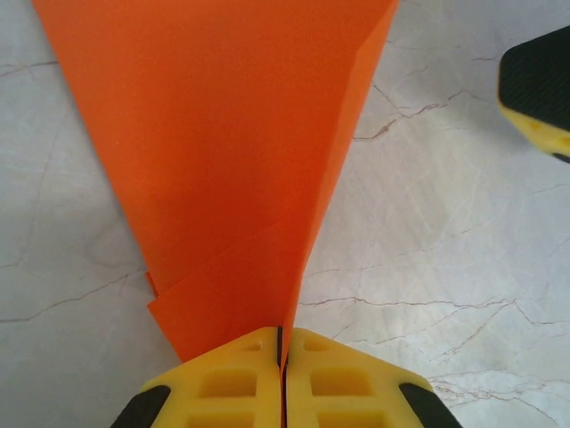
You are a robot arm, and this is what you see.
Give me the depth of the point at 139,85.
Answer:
About 8.3cm.
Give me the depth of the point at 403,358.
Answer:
About 11.5cm.
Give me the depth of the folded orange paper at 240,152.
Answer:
About 9.3cm.
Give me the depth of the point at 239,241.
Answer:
About 9.2cm.
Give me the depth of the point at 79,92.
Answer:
About 7.9cm.
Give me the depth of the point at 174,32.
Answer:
About 8.8cm.
